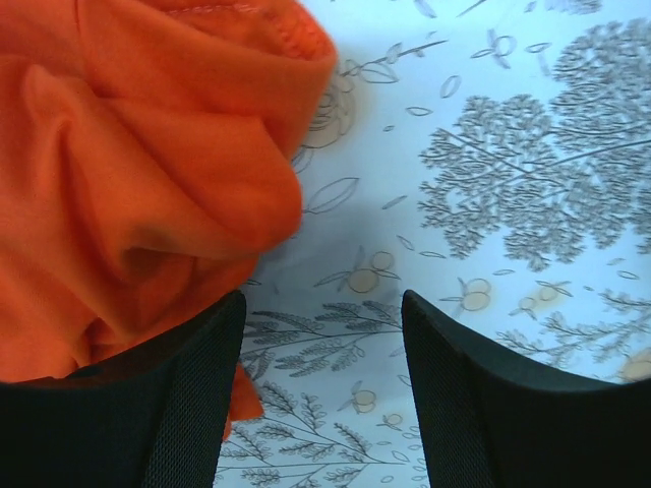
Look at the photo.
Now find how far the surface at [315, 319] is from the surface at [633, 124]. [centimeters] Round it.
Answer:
13cm
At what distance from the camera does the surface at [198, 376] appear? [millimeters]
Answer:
96mm
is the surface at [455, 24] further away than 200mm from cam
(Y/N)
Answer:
N
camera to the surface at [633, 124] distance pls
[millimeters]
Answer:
136mm
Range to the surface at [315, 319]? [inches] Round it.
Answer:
6in
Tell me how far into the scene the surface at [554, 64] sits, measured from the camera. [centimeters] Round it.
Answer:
13cm
